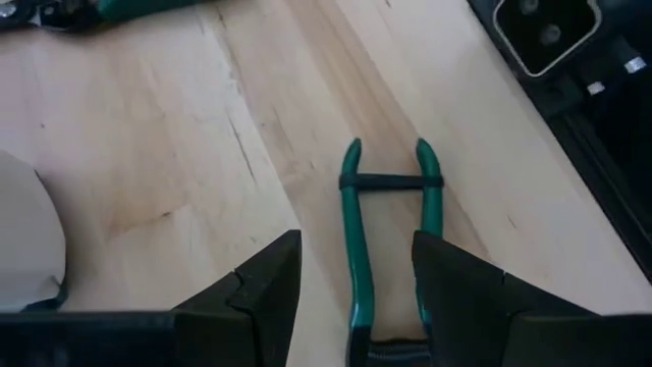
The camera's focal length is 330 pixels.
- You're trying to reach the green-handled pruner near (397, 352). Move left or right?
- right
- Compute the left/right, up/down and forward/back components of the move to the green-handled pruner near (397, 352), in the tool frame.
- 2.1 cm to the right, 6.5 cm down, 1.7 cm forward
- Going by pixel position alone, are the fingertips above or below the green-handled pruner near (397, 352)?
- above
